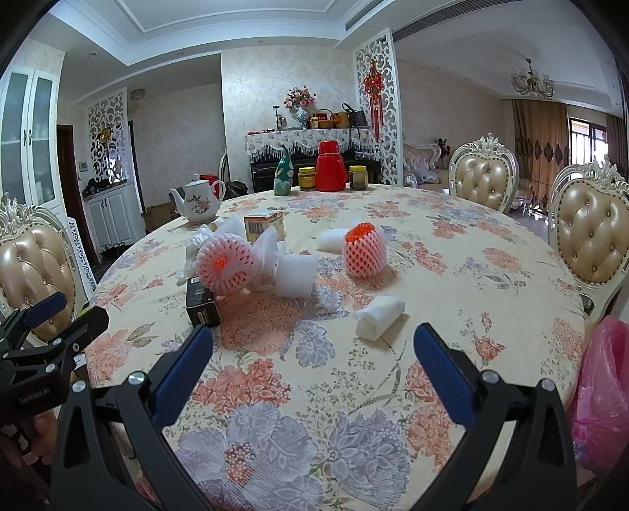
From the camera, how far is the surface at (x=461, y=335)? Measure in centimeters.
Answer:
24.3
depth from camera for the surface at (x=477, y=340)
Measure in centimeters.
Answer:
22.9
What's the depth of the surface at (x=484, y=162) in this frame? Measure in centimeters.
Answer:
111.8
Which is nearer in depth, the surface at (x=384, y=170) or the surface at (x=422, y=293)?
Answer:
surface at (x=422, y=293)
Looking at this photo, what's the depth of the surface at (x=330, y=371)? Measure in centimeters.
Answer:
22.3
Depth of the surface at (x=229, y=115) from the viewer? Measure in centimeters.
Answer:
251.5
